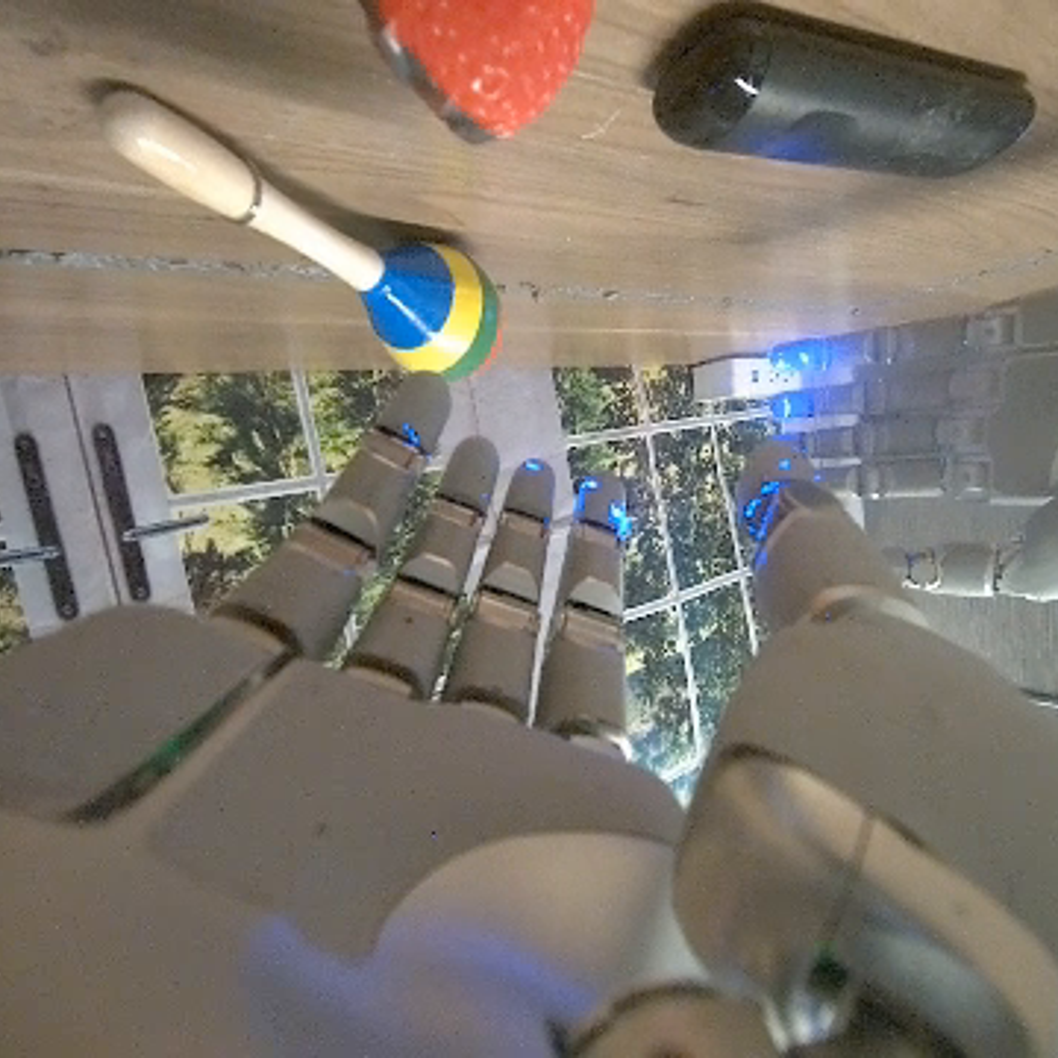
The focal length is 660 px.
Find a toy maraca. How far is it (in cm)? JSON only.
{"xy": [433, 304], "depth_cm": 28.4}
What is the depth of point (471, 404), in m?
0.677
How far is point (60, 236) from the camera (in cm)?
25.2
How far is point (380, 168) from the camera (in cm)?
23.2
